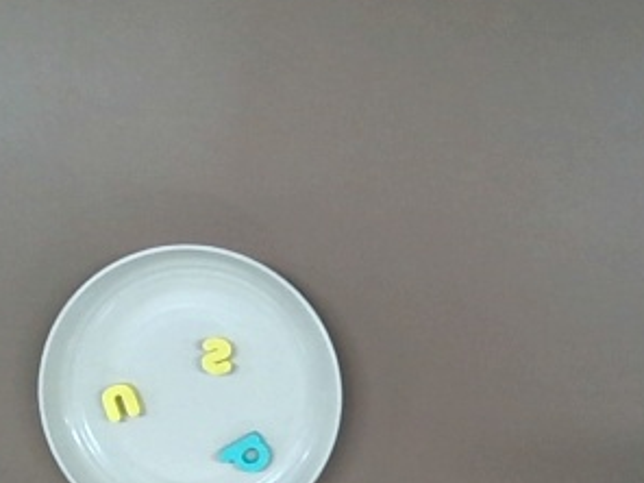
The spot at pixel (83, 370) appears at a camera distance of 55 cm.
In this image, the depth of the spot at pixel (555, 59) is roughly 56 cm.
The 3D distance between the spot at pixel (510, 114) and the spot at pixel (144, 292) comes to 26 cm.
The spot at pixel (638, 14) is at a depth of 56 cm.
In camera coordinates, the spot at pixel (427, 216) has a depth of 56 cm.
